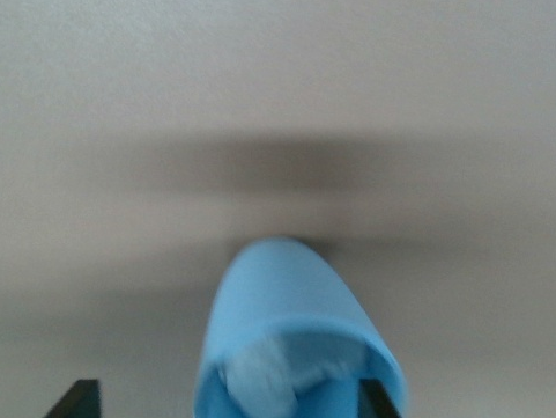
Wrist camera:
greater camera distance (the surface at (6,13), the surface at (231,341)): surface at (6,13)
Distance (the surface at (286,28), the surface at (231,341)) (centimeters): 15.1
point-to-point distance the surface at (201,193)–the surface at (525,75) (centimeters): 18.3
